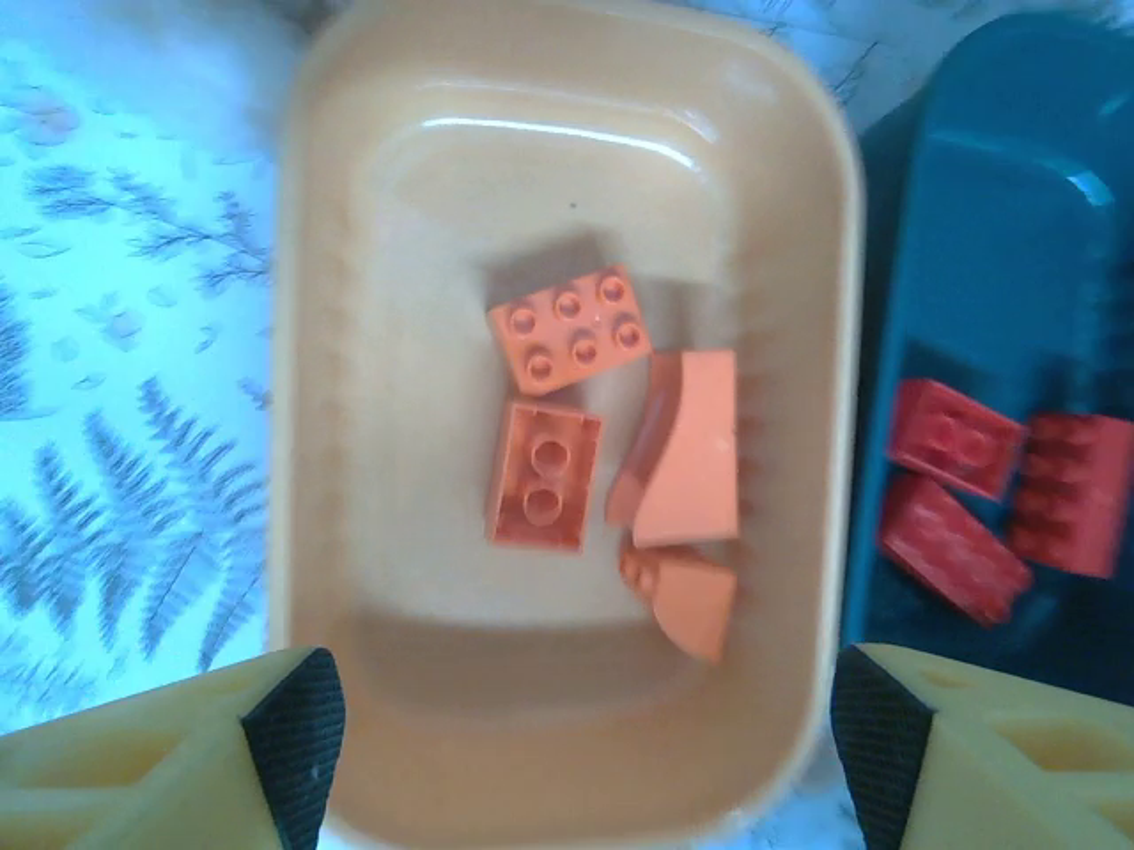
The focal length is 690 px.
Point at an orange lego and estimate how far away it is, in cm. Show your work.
Location: (560, 335)
Opposite edges: (505, 355), (637, 308)
Size in the image = sqrt((637 - 505)^2 + (355 - 308)^2) = 140 px
Actual size: about 4.7 cm
Depth = focal length * actual size / size in the image = 690 * 4.7 / 140 = 23.2 cm
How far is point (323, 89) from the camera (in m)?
0.17
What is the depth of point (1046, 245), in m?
0.29
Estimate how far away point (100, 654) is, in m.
0.23
